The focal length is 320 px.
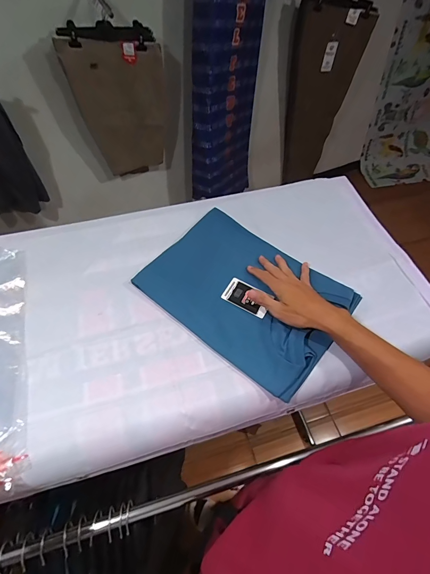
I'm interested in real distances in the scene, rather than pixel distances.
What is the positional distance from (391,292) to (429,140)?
2160 millimetres

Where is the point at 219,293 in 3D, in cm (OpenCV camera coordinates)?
(0.8, 1.1, 58.6)

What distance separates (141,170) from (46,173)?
44.2cm

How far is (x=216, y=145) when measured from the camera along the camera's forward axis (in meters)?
1.524

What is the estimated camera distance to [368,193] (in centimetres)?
220.7

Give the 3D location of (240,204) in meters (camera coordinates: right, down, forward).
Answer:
(0.055, -0.181, 0.699)

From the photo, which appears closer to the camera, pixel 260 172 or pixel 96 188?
pixel 96 188

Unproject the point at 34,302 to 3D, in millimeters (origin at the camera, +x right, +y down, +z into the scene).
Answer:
(-323, 28, 571)

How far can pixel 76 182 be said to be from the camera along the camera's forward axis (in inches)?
62.74

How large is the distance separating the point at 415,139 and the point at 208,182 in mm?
1592

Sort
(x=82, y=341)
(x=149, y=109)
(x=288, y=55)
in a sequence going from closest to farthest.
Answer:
1. (x=82, y=341)
2. (x=149, y=109)
3. (x=288, y=55)

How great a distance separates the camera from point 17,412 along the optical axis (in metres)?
0.466

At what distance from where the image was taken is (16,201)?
1.374 metres

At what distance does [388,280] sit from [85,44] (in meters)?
1.271

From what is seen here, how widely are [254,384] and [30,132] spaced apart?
1.501m

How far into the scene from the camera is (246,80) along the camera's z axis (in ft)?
4.943

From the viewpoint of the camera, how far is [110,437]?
0.452m

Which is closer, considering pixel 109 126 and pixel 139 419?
pixel 139 419

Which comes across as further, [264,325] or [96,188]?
[96,188]

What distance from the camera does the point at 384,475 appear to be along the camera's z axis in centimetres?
25.2

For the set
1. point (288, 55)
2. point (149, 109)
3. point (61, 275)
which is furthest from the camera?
point (288, 55)

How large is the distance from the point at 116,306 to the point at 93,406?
0.177m

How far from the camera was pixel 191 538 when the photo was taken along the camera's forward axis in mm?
1039
